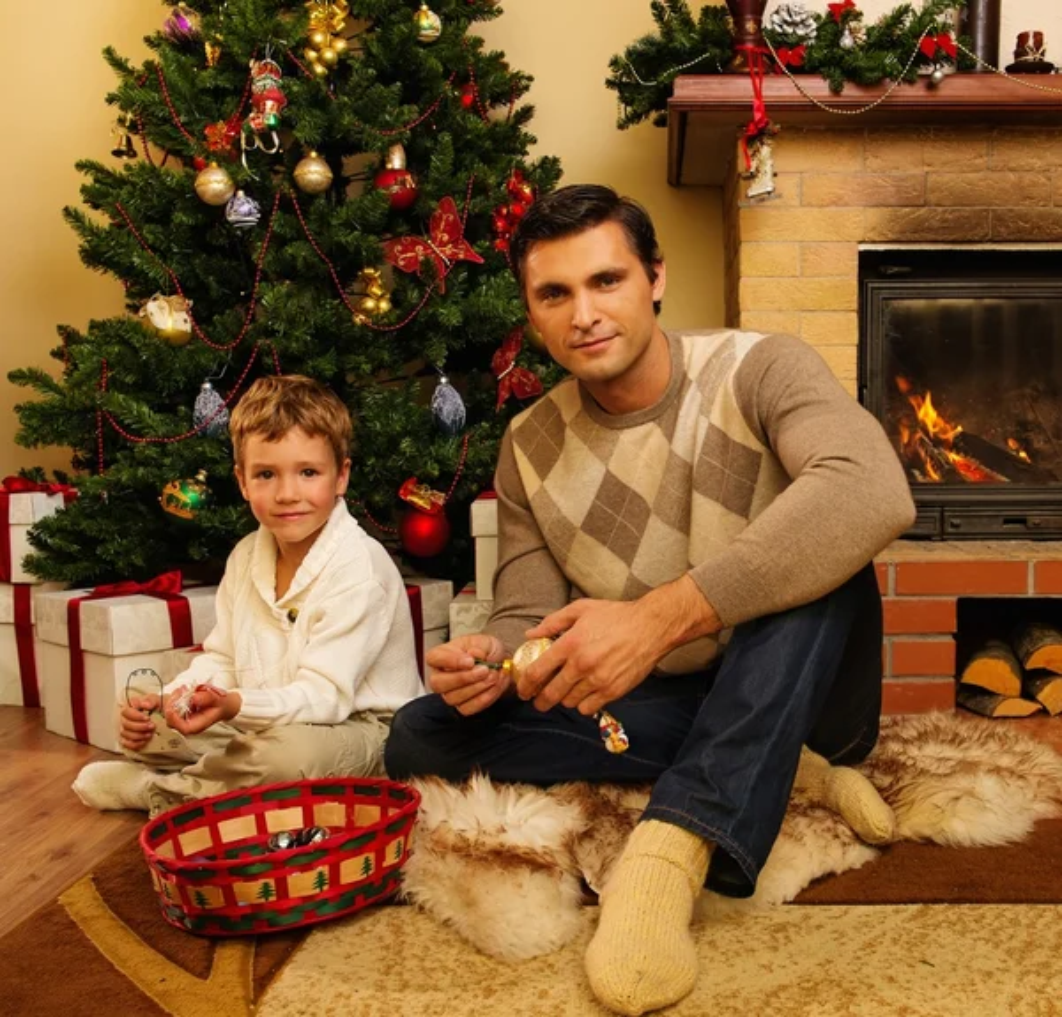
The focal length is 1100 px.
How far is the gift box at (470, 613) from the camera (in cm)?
208.4
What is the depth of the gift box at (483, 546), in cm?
214.3
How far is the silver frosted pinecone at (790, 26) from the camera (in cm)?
212.3
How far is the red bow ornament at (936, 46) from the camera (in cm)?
207.2
